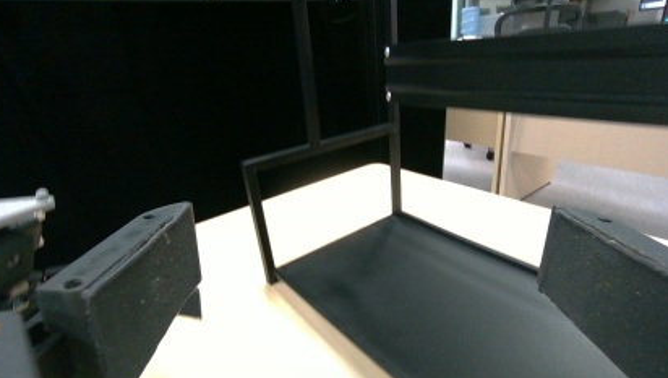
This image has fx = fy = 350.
front-most of the spot at pixel (89, 78), the spot at pixel (153, 190)	The spot at pixel (89, 78).
camera proximity the spot at pixel (521, 57) vs the spot at pixel (200, 21)	The spot at pixel (521, 57).
viewer distance to the spot at pixel (576, 106)	25 centimeters.
the spot at pixel (561, 274) depth	8 centimeters.
